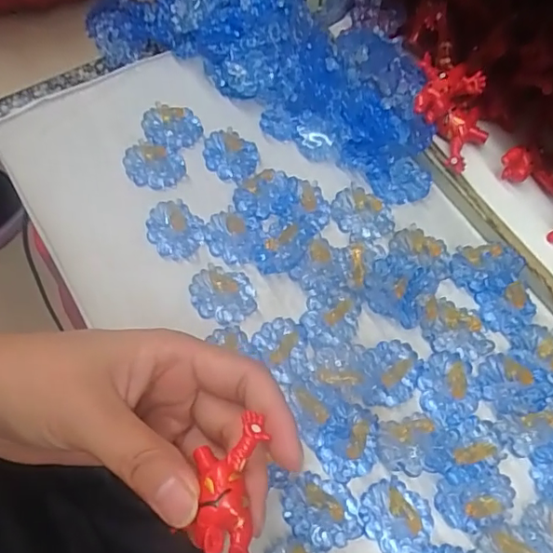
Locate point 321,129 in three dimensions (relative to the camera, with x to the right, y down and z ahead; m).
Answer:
(0.029, -0.088, 0.336)

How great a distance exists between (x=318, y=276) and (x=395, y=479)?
113 mm

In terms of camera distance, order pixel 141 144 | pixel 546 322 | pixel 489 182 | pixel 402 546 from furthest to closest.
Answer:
pixel 141 144
pixel 489 182
pixel 546 322
pixel 402 546

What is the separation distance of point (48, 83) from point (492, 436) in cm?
34.1

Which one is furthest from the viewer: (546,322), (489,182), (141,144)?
(141,144)

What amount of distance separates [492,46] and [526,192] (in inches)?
3.32

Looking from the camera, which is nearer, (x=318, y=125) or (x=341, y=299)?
(x=341, y=299)

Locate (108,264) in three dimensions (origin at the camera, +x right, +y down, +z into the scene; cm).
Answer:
(-9.8, -0.5, 32.1)

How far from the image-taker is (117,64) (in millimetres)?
365

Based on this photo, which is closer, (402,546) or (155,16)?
(402,546)

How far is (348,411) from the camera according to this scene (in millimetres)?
258

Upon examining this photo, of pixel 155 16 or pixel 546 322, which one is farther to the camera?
pixel 155 16

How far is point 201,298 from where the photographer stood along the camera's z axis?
294 mm

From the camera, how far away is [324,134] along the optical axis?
0.334 meters

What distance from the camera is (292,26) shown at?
1.127ft

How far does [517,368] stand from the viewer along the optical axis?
26.2 centimetres

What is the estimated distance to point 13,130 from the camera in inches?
13.87

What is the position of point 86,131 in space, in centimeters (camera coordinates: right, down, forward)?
(-11.9, -9.0, 35.4)

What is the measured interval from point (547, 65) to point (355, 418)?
220 millimetres

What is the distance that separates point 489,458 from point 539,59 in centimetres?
22.0

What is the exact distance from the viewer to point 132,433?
17.9 cm

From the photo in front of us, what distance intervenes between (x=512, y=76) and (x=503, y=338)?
5.99 inches

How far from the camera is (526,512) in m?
0.237
